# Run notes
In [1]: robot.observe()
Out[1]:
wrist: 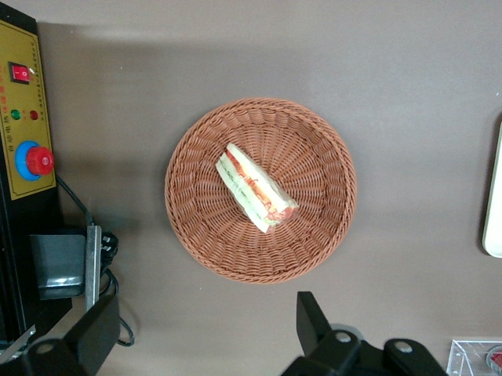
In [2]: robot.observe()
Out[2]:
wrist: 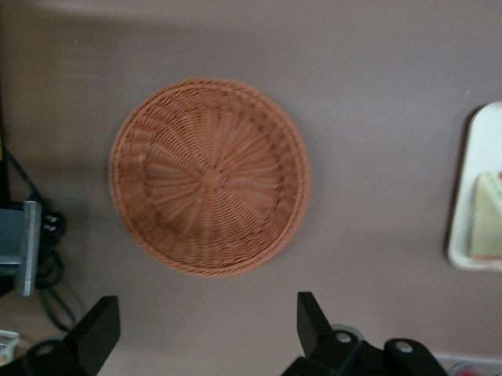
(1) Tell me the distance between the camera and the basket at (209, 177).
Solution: 49.0 centimeters
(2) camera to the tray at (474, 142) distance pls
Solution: 47.8 centimeters
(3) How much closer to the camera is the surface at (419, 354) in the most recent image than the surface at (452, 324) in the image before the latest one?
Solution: 49.2 centimeters
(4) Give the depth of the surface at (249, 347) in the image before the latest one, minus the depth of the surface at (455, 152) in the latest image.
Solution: 11.1 centimeters
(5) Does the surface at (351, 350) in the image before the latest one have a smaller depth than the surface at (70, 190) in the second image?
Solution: Yes
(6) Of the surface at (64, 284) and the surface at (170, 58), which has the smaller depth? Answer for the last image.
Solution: The surface at (170, 58)
